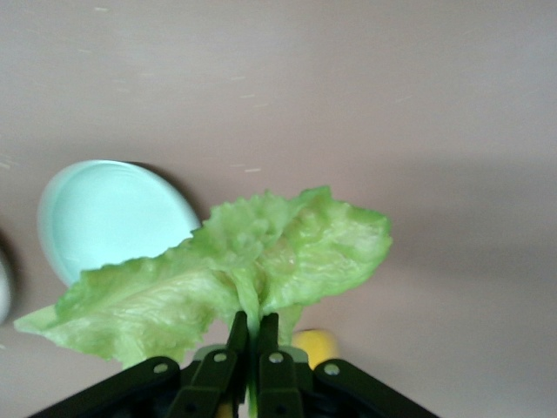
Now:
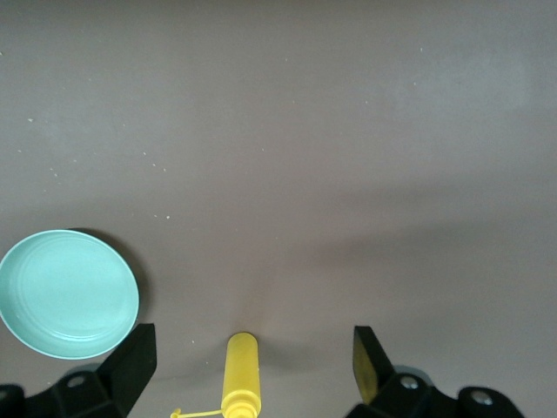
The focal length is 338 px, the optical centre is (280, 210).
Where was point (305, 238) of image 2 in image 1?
[433, 232]
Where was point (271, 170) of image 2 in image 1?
[409, 129]
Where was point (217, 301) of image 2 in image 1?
hidden
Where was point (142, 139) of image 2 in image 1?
[238, 56]
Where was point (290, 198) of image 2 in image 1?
[426, 175]
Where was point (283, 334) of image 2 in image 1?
[368, 344]
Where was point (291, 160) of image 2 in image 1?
[444, 119]
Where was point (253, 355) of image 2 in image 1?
hidden
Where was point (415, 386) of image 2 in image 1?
on the gripper
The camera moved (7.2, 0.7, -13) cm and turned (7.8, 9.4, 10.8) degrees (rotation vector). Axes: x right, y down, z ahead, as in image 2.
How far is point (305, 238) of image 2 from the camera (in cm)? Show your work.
In image 1: (433, 232)
Lens distortion: small
Without the rotation = (433, 232) rotated by (-7.8, -9.4, -10.8) degrees = (377, 253)
Shift in x = 377 - 305 = 72 px
Pixels from centre = 377 - 280 = 97 px
Depth = (focal length * move right - pixels from centre * move ahead) / shift = (338 * 7.2 - 97 * (-13)) / 72 = (2433.6 - (-1261)) / 72 = 3694.6 / 72 = 51.3 cm
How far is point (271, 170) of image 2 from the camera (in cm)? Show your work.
In image 1: (409, 129)
Lens distortion: small
Without the rotation = (409, 129) rotated by (-7.8, -9.4, -10.8) degrees = (335, 163)
Shift in x = 335 - 271 = 64 px
Pixels from centre = 335 - 280 = 55 px
Depth = (focal length * move right - pixels from centre * move ahead) / shift = (338 * 7.2 - 55 * (-13)) / 64 = (2433.6 - (-715)) / 64 = 3148.6 / 64 = 49.2 cm
